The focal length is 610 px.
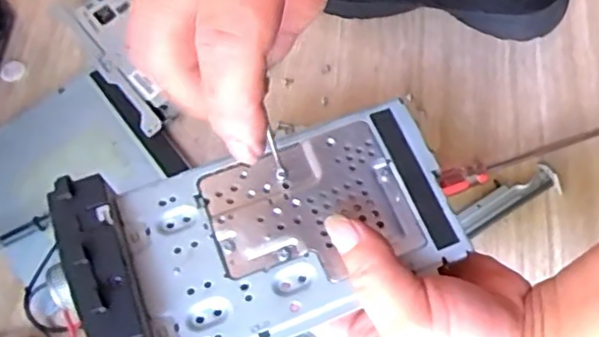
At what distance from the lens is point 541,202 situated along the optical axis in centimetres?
46.8

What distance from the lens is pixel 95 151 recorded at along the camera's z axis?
0.556 meters

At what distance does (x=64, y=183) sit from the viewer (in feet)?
1.017

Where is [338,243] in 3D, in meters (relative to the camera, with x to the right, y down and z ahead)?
(0.019, 0.034, 0.278)

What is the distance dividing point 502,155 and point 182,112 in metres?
0.279

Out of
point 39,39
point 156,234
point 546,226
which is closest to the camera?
point 156,234

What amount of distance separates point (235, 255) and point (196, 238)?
0.068 feet

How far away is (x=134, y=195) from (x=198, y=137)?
248 millimetres

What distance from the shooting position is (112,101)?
1.886ft

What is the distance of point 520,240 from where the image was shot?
46.3cm

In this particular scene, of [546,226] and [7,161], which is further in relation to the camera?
[7,161]

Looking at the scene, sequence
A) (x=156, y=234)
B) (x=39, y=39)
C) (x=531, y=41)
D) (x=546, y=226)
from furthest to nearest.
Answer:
(x=39, y=39), (x=531, y=41), (x=546, y=226), (x=156, y=234)

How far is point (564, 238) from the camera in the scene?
1.483ft

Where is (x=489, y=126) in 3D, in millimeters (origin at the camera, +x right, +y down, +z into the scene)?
(164, -36, 513)

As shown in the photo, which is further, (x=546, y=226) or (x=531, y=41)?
(x=531, y=41)

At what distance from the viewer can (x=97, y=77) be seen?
23.19 inches

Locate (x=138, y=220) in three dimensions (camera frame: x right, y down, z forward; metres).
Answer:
(-0.075, 0.026, 0.310)

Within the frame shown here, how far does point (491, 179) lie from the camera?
48.4 centimetres

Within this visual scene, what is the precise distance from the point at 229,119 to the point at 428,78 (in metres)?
0.368

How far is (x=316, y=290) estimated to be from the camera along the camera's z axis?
28.2cm

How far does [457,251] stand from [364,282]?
51 mm

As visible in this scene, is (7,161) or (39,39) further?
(39,39)

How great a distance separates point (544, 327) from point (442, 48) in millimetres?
355
